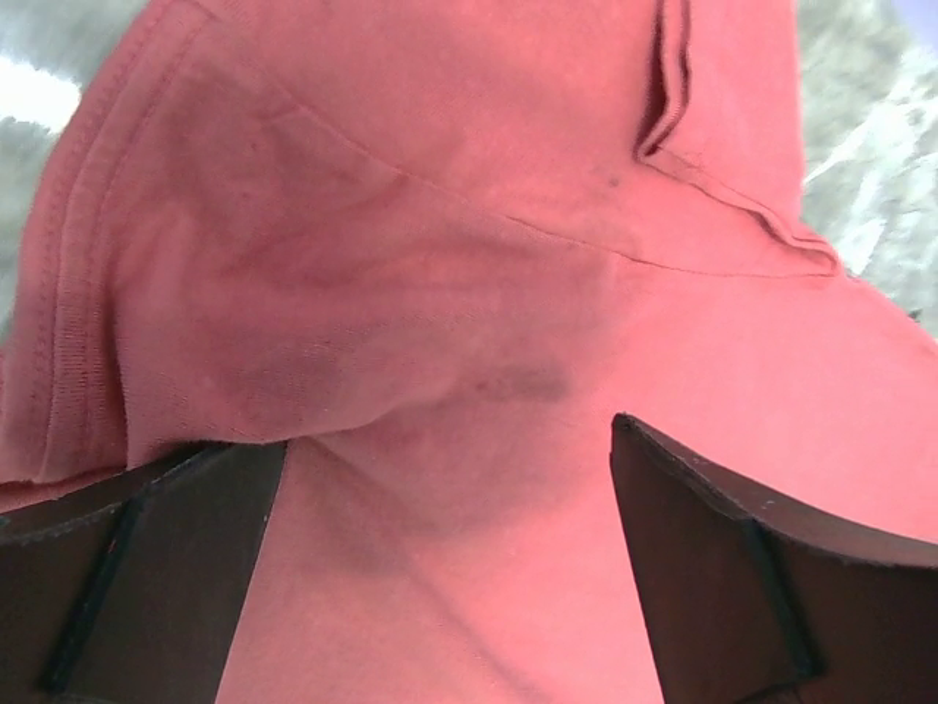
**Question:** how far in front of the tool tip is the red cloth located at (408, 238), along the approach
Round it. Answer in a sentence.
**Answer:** Moving straight along its axis, the tool tip reaches the level of the red cloth located at (408, 238) after 0.03 m.

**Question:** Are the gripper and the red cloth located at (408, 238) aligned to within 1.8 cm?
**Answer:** No.

